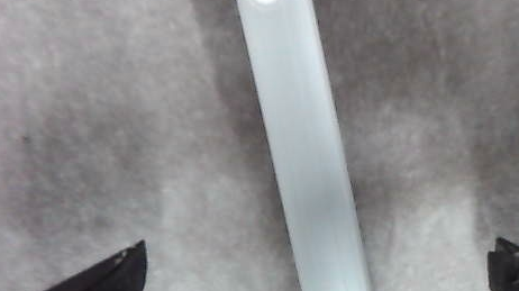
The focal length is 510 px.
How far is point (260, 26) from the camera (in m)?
0.13
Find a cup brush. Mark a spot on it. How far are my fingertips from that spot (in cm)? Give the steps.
Where the fingertips would meet: pixel (320, 257), depth ≈ 13.3 cm
Cup brush: pixel (303, 165), depth ≈ 13.3 cm
Forward = object depth − fingertip depth = 13.3 − 13.3 = 0.0 cm
Right of the fingertips ≈ -0.4 cm
Down from the fingertips ≈ -2.4 cm
Distance = √(forward² + right² + down²) = √(0.0² + (-0.4)² + (-2.4)²) = 2.4 cm
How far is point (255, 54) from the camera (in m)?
0.13
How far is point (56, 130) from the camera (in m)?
0.15
